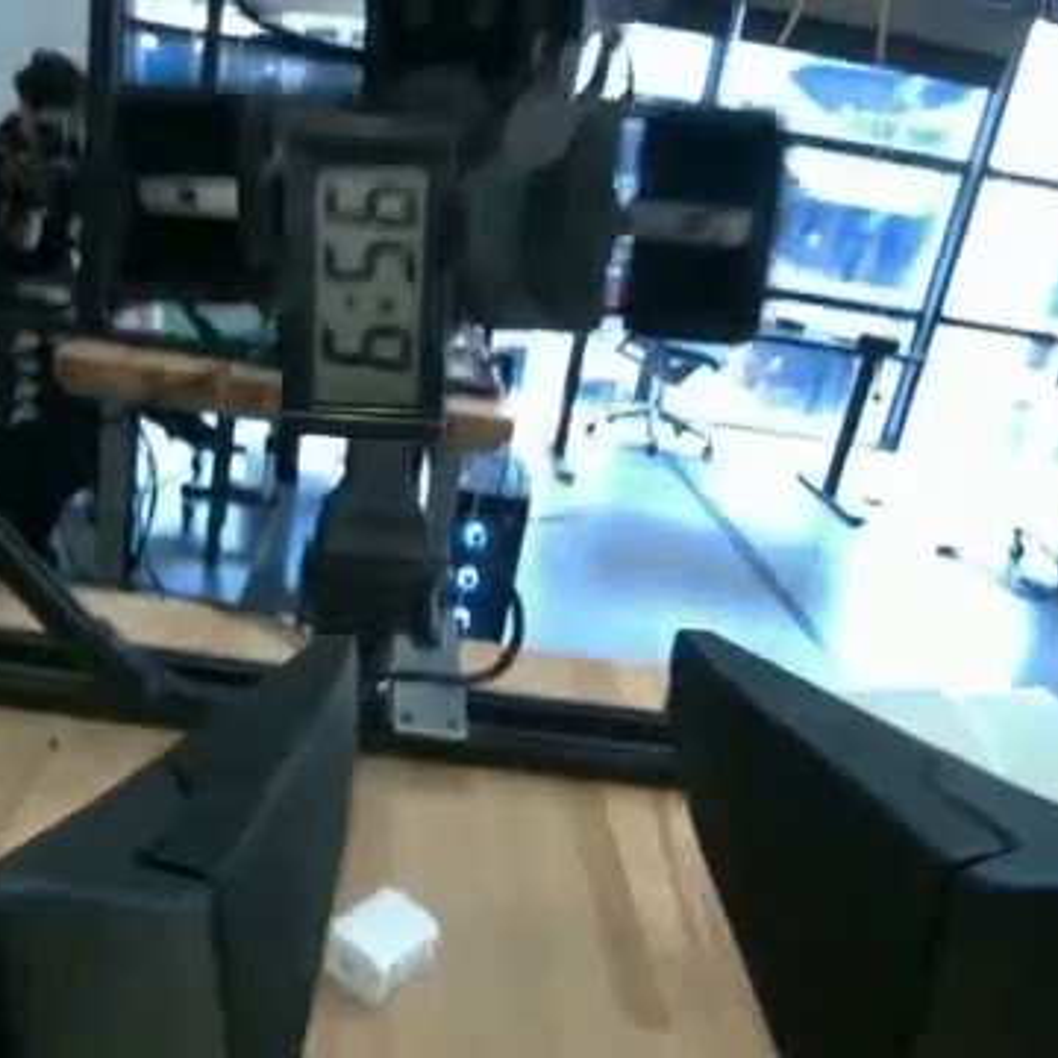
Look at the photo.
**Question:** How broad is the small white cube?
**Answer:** 0.052 m

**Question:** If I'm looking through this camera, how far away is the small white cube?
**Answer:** 0.453 m

